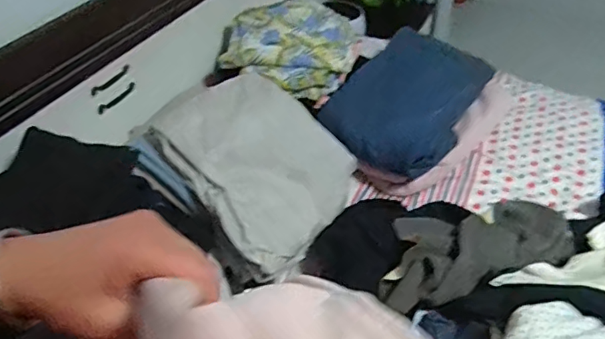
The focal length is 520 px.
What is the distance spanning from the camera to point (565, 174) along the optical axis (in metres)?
1.264

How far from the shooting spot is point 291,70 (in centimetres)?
125.3

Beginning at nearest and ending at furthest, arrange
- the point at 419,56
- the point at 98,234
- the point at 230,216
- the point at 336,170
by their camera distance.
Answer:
the point at 98,234
the point at 230,216
the point at 336,170
the point at 419,56

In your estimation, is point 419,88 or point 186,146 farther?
point 419,88

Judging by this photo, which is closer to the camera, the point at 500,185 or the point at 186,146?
the point at 186,146

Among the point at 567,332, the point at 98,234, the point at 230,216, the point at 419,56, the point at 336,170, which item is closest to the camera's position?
the point at 98,234

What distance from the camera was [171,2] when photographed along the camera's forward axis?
4.019 ft

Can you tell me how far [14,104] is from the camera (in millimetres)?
926

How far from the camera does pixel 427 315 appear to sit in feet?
3.068

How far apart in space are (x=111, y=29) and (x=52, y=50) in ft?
0.483

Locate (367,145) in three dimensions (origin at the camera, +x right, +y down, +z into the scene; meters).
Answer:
(0.147, -0.054, 1.182)

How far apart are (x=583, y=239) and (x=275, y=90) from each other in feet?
2.263

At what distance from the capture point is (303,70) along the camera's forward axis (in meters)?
1.251

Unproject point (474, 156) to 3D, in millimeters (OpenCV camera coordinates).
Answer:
(426, -33, 1301)

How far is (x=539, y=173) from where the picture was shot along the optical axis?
1271mm

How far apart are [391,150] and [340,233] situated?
252mm

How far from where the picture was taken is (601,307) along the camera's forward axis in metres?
0.805

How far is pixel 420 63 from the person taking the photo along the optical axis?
1317 mm

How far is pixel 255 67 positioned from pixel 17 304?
3.423ft

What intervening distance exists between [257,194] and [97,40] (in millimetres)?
460

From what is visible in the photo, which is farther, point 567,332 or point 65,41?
point 65,41

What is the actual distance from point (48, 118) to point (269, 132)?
1.429 feet

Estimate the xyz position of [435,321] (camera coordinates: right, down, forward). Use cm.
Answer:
(23.2, 26.6, 92.1)
